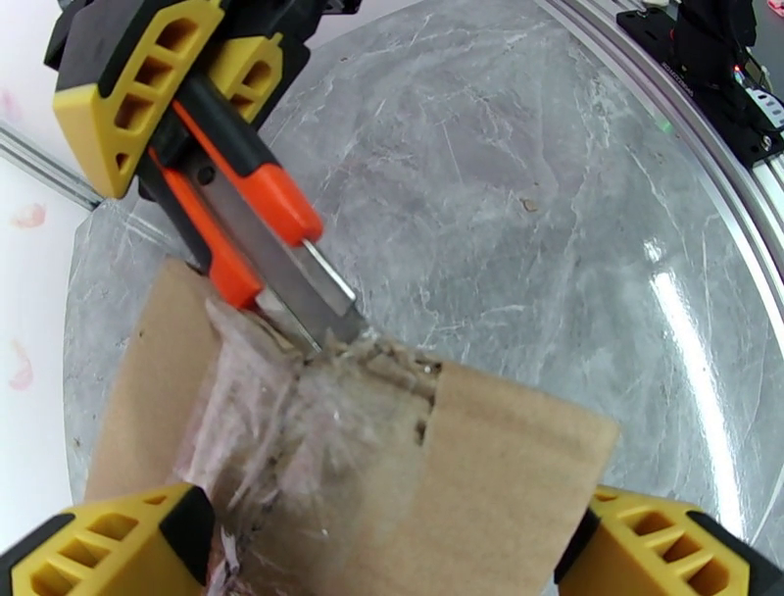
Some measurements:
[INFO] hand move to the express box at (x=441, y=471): Right by 0.8 cm / up by 2.5 cm / back by 0.9 cm
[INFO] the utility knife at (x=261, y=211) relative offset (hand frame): Left by 2.9 cm / up by 6.3 cm / forward by 2.8 cm
